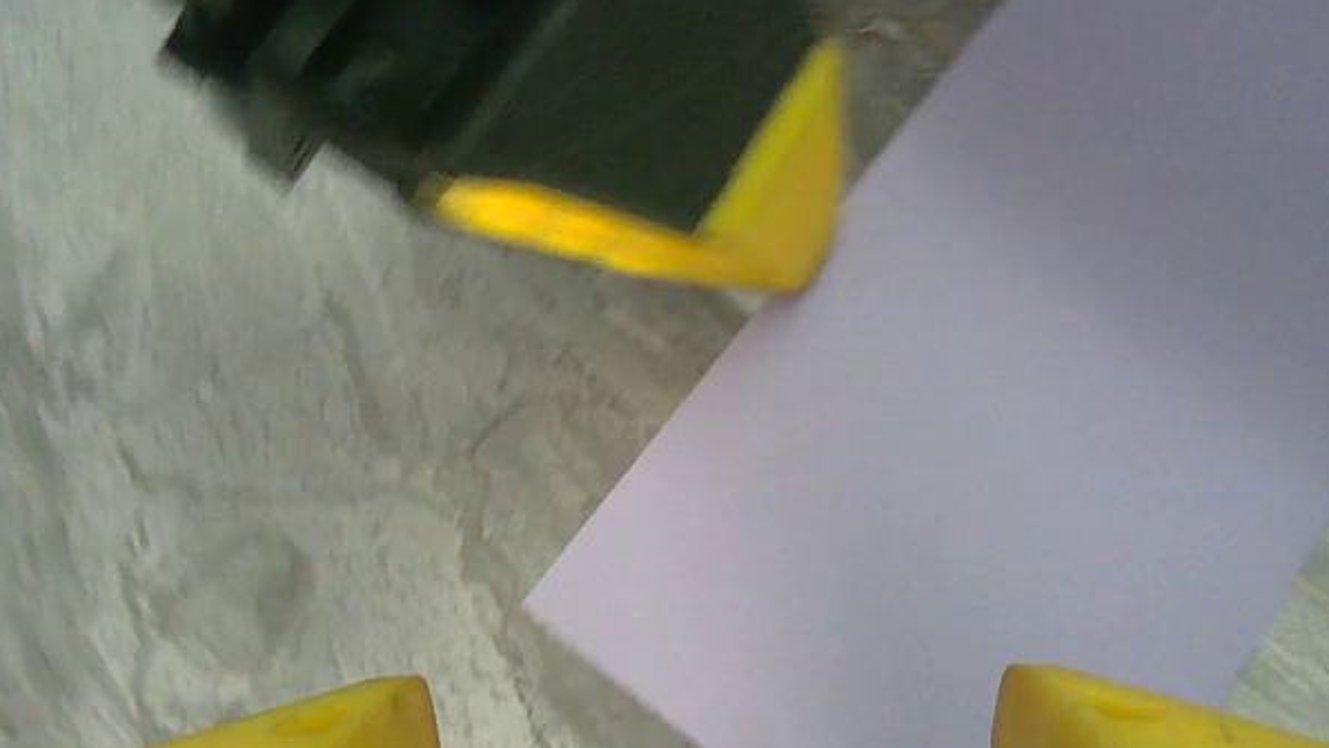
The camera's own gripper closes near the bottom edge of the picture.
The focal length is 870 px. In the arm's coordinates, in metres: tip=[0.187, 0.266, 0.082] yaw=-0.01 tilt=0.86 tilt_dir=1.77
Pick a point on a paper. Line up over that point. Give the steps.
Paper: at (1087, 379)
Spot straight below the gripper: (802, 726)
Offset right in the image ≈ 0.056 m
Offset up in the image ≈ 0.059 m
Image right, in the arm's axes = (cos(yaw), sin(yaw)) = (cos(-0.01), sin(-0.01)) = (1.000, -0.010)
Image up, in the arm's axes = (-sin(yaw), cos(yaw)) = (0.010, 1.000)
Move = offset right × image right + offset up × image up = 0.056 × (1.000, -0.010) + 0.059 × (0.010, 1.000) = (0.057, 0.058) m
Goal = tip + move = (0.187, 0.266) + (0.057, 0.058) = (0.244, 0.324) m
Length of the move = √(0.057² + 0.058²) = 0.081 m
Lined up before the move (within 0.02 m)? 0.081 ≥ 0.02, so no
